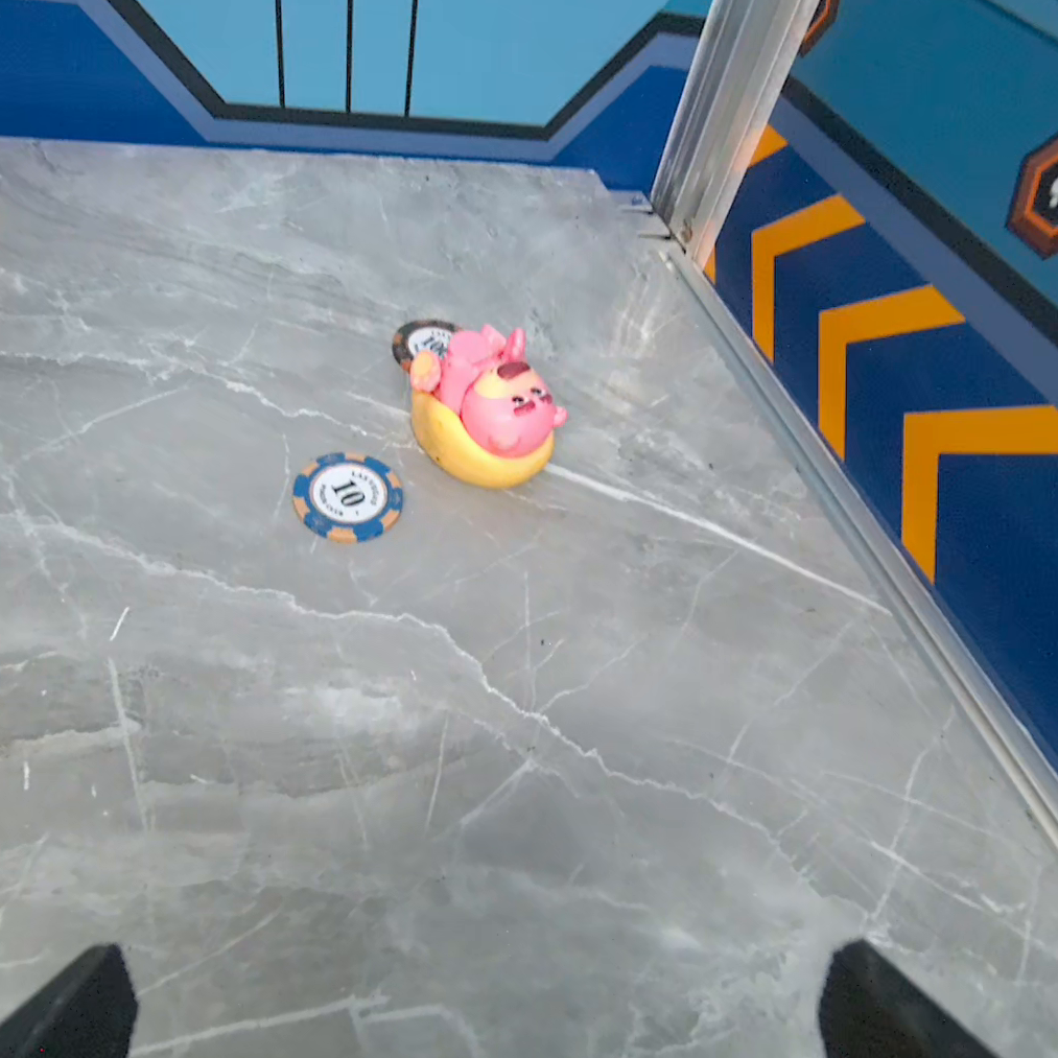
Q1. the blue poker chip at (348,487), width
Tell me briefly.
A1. Just about 40 millimetres.

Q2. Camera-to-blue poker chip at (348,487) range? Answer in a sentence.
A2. I'd say 261 millimetres.

